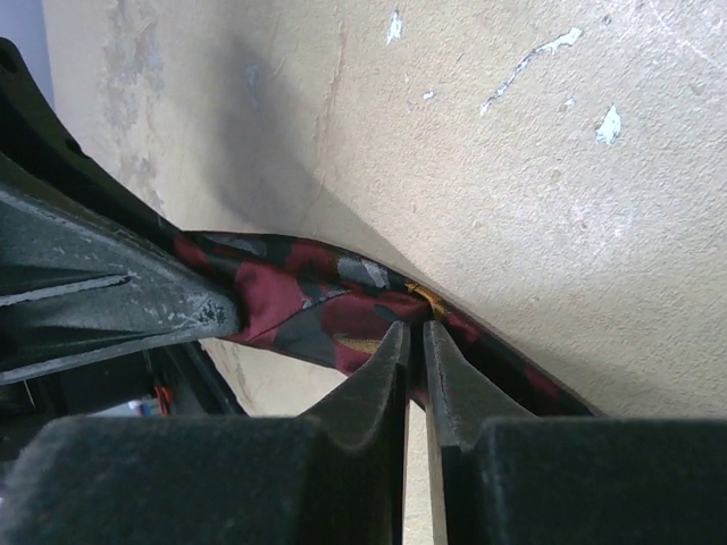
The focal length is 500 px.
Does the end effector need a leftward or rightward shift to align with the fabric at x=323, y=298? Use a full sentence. The fabric at x=323, y=298 lies to the gripper's left.
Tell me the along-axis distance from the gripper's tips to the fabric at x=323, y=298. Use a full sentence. Looking down the gripper's axis, the fingertips are behind the fabric at x=323, y=298 by 0.3 inches.
